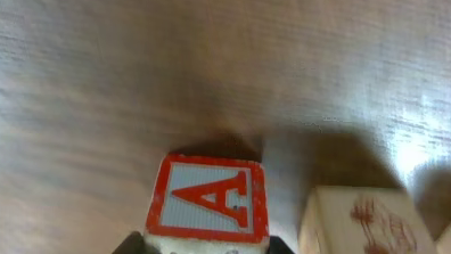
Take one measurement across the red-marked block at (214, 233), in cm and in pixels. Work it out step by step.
Physical size: about 2.9 cm
Opposite edges: (145, 227), (268, 238)
Size in pixels = sqrt((268 - 145)^2 + (238 - 227)^2) = 123 px
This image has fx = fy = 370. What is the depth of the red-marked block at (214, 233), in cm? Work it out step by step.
Depth = focal length * physical size / size in pixels = 370 * 2.9 / 123 = 8.7 cm
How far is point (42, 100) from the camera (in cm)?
10.1
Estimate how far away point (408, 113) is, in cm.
9.6
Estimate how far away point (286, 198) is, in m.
0.12
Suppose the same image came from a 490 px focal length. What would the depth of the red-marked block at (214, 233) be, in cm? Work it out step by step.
Depth = focal length * physical size / size in pixels = 490 * 2.9 / 123 = 11.6 cm
